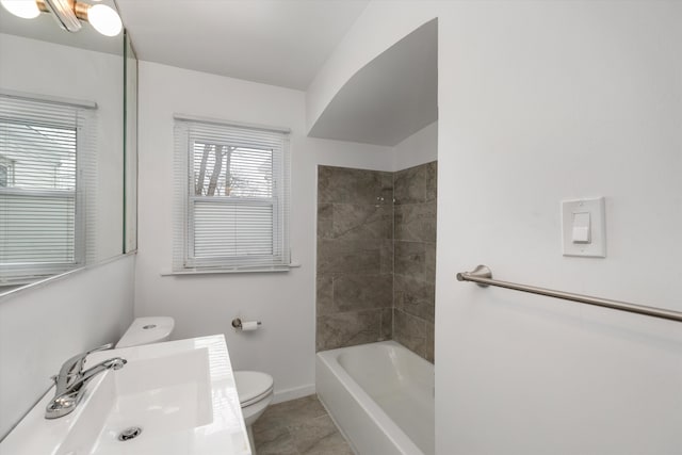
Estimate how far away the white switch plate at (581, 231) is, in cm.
65.9
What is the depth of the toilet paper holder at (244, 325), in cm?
217.2
